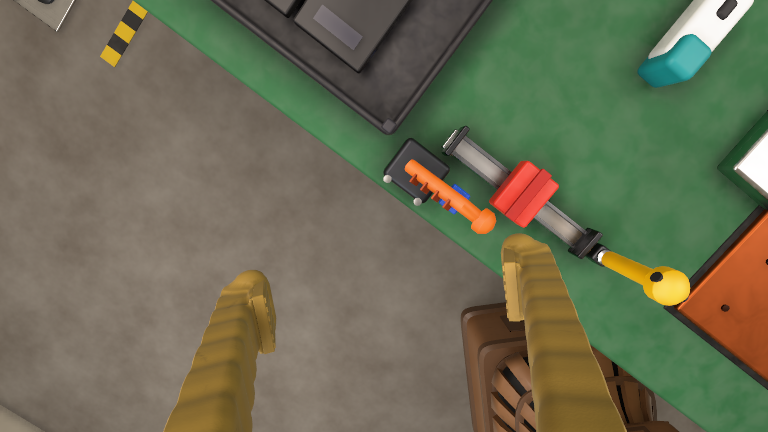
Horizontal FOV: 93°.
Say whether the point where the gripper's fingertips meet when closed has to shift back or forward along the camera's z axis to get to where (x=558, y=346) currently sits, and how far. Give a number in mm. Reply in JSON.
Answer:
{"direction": "back", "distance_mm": 118}

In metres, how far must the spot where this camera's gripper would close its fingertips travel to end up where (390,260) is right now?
1.218

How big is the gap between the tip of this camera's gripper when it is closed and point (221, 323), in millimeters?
99

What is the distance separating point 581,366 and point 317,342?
151.5 centimetres

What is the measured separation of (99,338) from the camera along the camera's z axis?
4.928ft

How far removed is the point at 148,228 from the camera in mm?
1424

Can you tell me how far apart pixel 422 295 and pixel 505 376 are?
452mm

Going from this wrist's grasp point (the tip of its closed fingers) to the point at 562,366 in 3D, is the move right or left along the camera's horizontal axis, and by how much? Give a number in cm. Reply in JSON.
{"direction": "right", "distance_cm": 4.7}

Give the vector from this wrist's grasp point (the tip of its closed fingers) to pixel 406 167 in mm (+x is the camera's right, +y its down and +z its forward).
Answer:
(30, -110, 283)

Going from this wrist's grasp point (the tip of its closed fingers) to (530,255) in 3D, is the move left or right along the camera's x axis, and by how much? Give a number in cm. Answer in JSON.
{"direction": "right", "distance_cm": 7.7}

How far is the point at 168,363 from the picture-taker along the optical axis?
1.519 metres

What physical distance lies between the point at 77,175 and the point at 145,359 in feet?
2.555

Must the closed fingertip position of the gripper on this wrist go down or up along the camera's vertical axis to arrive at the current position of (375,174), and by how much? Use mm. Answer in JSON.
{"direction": "up", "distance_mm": 108}

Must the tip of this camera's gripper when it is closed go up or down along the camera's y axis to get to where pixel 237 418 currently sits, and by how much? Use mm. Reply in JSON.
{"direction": "down", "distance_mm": 18}

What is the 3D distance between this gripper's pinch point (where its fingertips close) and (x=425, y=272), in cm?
124.2

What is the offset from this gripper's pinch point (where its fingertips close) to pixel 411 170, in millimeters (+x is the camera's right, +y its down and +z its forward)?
(37, -105, 279)

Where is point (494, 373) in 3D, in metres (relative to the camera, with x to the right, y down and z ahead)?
(0.336, 0.479, 1.113)

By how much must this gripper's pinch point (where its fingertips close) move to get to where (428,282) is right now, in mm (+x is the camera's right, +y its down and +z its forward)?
(175, 223, 1225)

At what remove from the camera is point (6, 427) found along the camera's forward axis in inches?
59.25

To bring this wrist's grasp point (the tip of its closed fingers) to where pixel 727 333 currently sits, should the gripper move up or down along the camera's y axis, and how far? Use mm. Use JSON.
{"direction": "down", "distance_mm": 156}
